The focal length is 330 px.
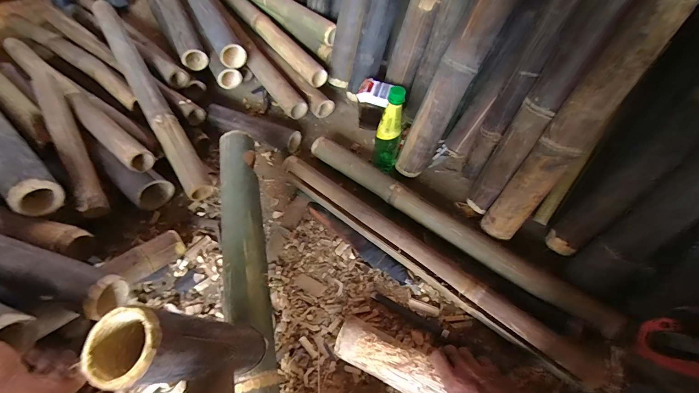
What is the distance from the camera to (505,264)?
0.594m

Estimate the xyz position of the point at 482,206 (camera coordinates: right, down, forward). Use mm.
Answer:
(273, 20, 671)

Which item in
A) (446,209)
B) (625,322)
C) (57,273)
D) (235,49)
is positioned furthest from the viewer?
(235,49)

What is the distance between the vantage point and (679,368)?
0.500m

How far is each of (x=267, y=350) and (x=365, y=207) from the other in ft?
1.019

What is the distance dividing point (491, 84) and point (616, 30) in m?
0.306

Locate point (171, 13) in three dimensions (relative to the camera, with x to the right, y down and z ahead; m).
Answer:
(-0.469, -0.482, 0.861)

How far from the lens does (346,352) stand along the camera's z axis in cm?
50.6

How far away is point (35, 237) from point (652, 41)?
0.941m

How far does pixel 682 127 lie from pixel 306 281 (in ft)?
2.062

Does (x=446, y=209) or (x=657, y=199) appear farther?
(x=446, y=209)

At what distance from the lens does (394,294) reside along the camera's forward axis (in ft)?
1.991

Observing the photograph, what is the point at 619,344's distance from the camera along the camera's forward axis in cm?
53.6

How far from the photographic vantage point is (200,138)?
0.758 metres

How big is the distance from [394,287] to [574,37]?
0.498m

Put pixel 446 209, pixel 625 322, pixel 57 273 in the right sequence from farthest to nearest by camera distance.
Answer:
1. pixel 446 209
2. pixel 625 322
3. pixel 57 273

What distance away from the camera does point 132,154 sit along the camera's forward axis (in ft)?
2.039

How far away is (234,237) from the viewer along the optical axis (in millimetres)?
511

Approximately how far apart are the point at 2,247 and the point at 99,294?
6.85 inches

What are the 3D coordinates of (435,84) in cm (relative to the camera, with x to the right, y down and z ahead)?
(16.0, -20.9, 61.0)

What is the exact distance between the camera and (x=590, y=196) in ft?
1.914

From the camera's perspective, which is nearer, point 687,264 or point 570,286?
point 687,264
